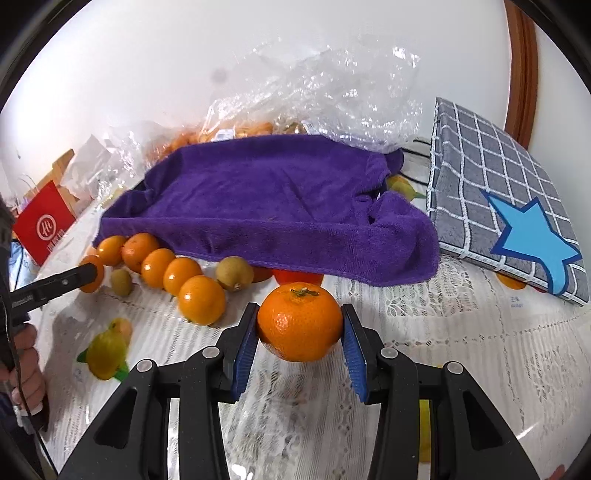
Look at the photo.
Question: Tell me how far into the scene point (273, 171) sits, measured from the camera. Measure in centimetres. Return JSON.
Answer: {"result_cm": 28.6}

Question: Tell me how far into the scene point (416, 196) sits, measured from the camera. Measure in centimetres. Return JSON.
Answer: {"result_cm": 23.8}

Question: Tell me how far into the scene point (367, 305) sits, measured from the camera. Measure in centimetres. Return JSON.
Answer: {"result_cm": 14.9}

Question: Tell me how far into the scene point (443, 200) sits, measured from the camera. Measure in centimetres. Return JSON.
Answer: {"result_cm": 19.2}

